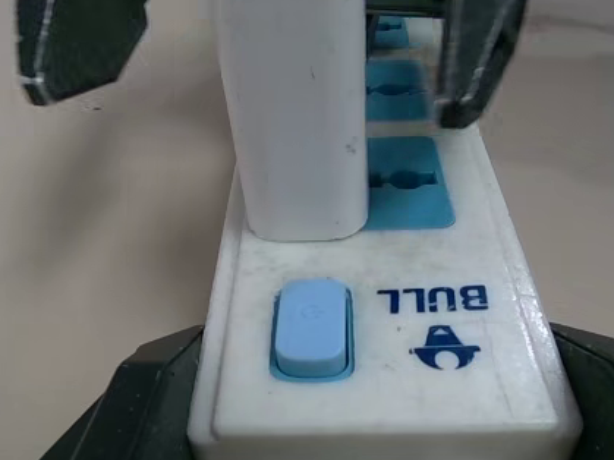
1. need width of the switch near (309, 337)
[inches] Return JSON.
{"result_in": 0.4}
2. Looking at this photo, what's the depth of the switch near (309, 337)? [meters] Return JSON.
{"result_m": 0.088}
